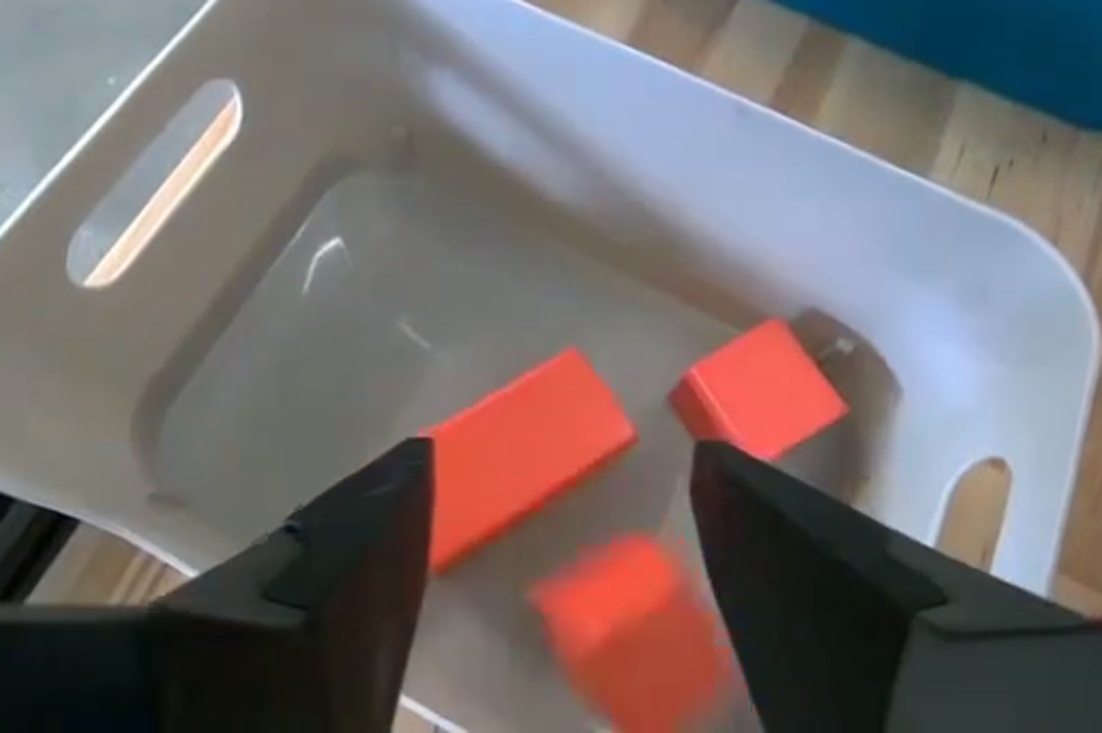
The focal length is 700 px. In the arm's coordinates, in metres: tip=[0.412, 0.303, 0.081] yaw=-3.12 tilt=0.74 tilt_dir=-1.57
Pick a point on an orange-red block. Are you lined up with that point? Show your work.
Orange-red block: pixel (644, 654)
Spot straight below the gripper: (547, 544)
Offset right in the picture ≈ 0.020 m
Offset up in the picture ≈ -0.027 m
Picture right, in the arm's axes = (cos(yaw), sin(yaw)) = (cos(-3.12), sin(-3.12)) = (-1.000, -0.022)
Picture up, in the arm's axes = (-sin(yaw), cos(yaw)) = (0.022, -1.000)
Move = offset right · picture right + offset up · picture up = 0.020 · (-1.000, -0.022) + (-0.027) · (0.022, -1.000) = (-0.021, 0.027) m
Goal = tip + move = (0.412, 0.303) + (-0.021, 0.027) = (0.391, 0.330) m
Length of the move = √((-0.021)² + 0.027²) = 0.034 m
Lined up (within 0.02 m)? 0.034 ≥ 0.02, so no
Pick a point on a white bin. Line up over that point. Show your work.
White bin: pixel (487, 196)
Spot straight below the gripper: (547, 544)
Offset right in the picture ≈ -0.017 m
Offset up in the picture ≈ 0.102 m
Picture right, in the arm's axes = (cos(yaw), sin(yaw)) = (cos(-3.12), sin(-3.12)) = (-1.000, -0.022)
Picture up, in the arm's axes = (-sin(yaw), cos(yaw)) = (0.022, -1.000)
Move = offset right · picture right + offset up · picture up = -0.017 · (-1.000, -0.022) + 0.102 · (0.022, -1.000) = (0.019, -0.102) m
Goal = tip + move = (0.412, 0.303) + (0.019, -0.102) = (0.431, 0.201) m
Length of the move = √(0.019² + (-0.102)²) = 0.104 m
Lined up before moving (within 0.02 m)? 0.104 ≥ 0.02, so no
